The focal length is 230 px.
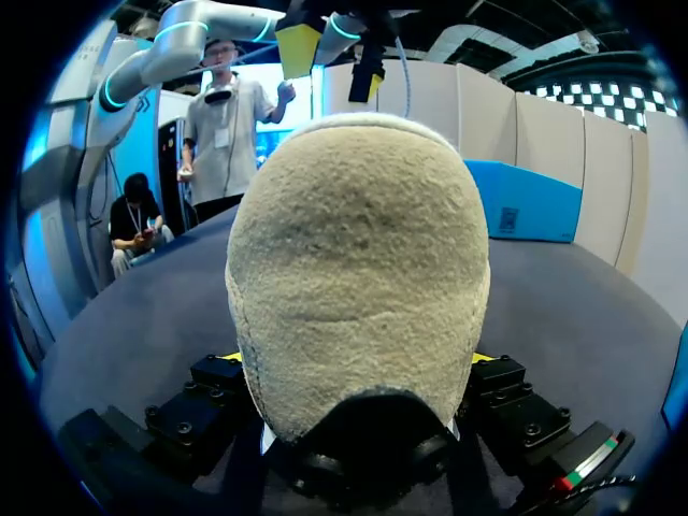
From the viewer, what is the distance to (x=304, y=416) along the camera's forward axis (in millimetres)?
53

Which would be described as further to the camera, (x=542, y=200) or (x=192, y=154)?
(x=192, y=154)

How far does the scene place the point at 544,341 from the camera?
0.434 feet

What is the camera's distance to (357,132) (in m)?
0.051

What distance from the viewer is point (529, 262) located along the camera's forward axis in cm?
27.1

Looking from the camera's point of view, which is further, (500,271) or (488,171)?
(488,171)

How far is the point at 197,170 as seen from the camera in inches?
31.56

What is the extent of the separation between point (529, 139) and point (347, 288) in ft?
8.364

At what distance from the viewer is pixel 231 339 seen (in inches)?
5.68

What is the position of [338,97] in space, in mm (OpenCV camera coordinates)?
(-178, -1439, 1556)

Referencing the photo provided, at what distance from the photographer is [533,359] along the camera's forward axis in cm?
11.8

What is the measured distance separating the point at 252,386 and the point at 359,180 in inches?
2.80

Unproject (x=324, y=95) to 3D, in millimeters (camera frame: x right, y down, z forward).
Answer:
(-303, -1480, 1558)

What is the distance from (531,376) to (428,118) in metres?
1.899

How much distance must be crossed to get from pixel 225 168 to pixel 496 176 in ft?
3.450

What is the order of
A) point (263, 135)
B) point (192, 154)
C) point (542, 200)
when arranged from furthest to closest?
point (263, 135) > point (192, 154) > point (542, 200)

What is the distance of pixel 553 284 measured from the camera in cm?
21.1

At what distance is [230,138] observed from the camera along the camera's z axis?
0.813 meters

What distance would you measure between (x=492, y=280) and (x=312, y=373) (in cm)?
24.2

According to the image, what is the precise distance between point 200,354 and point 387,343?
0.150 metres

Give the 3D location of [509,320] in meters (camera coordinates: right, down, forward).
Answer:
(0.131, 0.049, 0.162)

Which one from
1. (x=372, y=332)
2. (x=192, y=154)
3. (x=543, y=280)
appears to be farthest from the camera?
(x=192, y=154)
